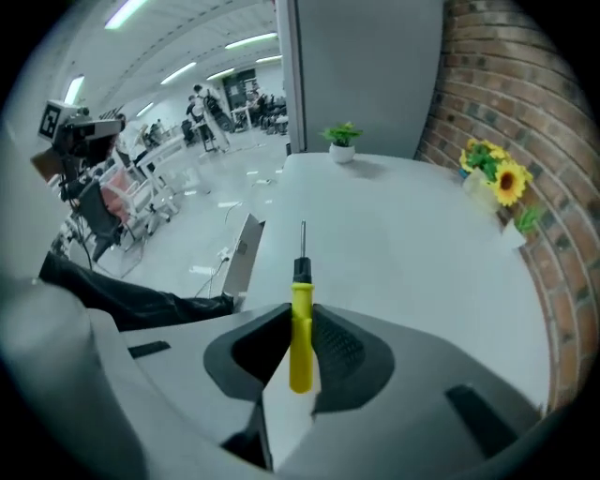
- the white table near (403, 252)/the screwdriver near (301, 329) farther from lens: the white table
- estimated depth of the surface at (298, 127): 42.8 cm
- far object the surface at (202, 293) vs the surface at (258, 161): the surface at (258, 161)
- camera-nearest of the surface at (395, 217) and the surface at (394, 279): the surface at (394, 279)
